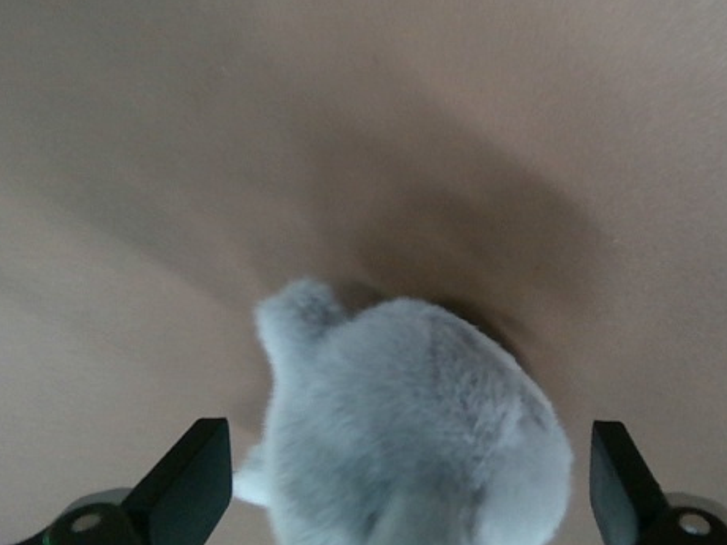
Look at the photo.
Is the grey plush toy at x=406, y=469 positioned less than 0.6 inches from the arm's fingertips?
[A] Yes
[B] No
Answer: [B]
